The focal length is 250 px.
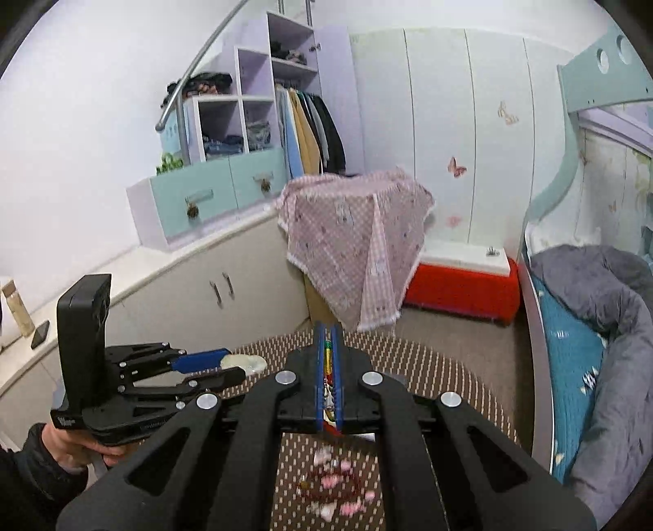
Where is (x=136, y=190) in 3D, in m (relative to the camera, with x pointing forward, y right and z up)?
(0.790, -0.776, 0.314)

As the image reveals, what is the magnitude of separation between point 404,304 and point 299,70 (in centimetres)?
168.3

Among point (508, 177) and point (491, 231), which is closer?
point (508, 177)

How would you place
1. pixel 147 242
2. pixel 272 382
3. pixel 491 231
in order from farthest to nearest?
pixel 491 231, pixel 147 242, pixel 272 382

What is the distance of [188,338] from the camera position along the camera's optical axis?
81.5 cm

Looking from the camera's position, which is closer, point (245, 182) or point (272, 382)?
point (272, 382)

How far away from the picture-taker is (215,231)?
97.1cm

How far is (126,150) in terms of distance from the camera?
822mm

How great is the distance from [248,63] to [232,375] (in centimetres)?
147.9

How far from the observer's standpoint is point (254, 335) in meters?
1.131

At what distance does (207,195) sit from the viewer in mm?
904

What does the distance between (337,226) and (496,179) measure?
1056 millimetres

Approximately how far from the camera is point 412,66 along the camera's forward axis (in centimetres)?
112.7

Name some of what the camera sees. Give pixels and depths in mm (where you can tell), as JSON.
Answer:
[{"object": "pendant", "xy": [243, 362], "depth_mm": 206}, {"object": "cord", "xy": [327, 360]}]

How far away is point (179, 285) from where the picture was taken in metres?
0.769

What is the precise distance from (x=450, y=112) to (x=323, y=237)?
3.616 feet

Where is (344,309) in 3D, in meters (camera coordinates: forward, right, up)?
(1.218, 0.094, -0.205)

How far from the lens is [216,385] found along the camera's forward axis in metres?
0.169
